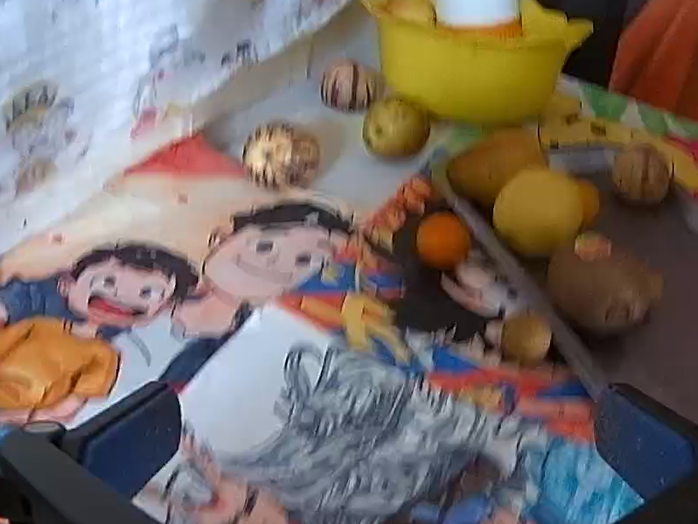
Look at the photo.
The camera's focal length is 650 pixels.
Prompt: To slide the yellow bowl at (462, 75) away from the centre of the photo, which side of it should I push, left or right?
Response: left

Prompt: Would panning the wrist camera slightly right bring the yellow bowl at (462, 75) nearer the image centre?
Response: yes

